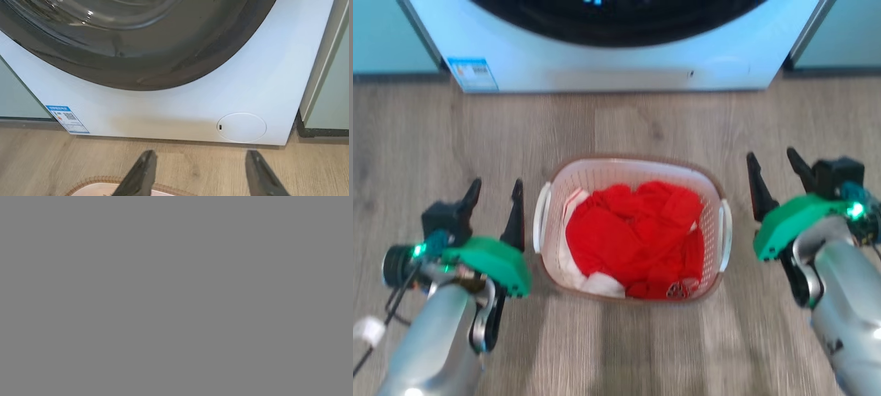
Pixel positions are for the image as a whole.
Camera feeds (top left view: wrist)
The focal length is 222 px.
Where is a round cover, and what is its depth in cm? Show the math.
Location: (241, 127)
Edge pixels: (218, 127), (266, 127)
Span in the image = 266 − 218 = 48 px
Actual span ≈ 10.9 cm
Distance from the camera = focal length × actual span ÷ span in the image = 222 × 10.9 ÷ 48 = 50.4 cm
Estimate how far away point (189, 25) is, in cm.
30.8
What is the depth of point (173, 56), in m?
0.342
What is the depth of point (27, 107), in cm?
59.1
